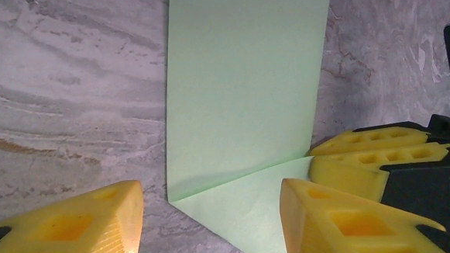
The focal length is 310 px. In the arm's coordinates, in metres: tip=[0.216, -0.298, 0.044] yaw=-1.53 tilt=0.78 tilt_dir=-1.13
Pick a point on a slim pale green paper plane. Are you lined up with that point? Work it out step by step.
Slim pale green paper plane: at (249, 12)
Spot straight below the gripper: (155, 164)
Gap right in the image ≈ 0.049 m
Gap up in the image ≈ 0.058 m
Image right, in the arm's axes = (cos(yaw), sin(yaw)) = (cos(-1.53), sin(-1.53)) = (0.041, -0.999)
Image up, in the arm's axes = (-sin(yaw), cos(yaw)) = (0.999, 0.041)
Move = gap right × image right + gap up × image up = 0.049 × (0.041, -0.999) + 0.058 × (0.999, 0.041) = (0.060, -0.047) m
Target = tip + move = (0.216, -0.298) + (0.060, -0.047) = (0.276, -0.345) m
Length of the move = √(0.060² + (-0.047)²) = 0.076 m
Lined up (within 0.02 m)? 0.076 ≥ 0.02, so no
